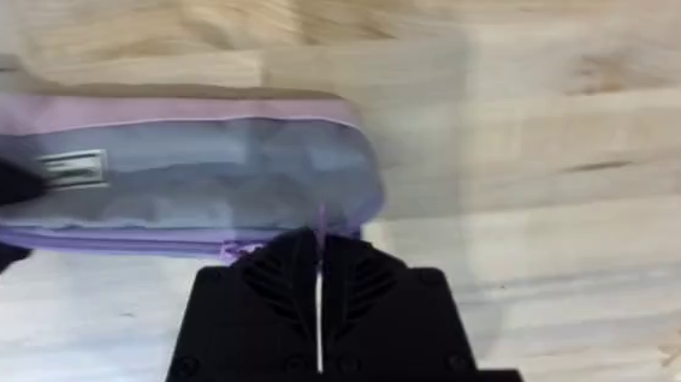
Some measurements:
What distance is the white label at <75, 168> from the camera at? 22.8 centimetres
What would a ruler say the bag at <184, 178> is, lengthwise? 17.8 centimetres
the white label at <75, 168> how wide 1.8 centimetres
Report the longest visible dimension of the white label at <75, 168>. 3.0 centimetres
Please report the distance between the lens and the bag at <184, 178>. 22.6 centimetres
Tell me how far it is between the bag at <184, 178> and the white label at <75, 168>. 5.8 centimetres
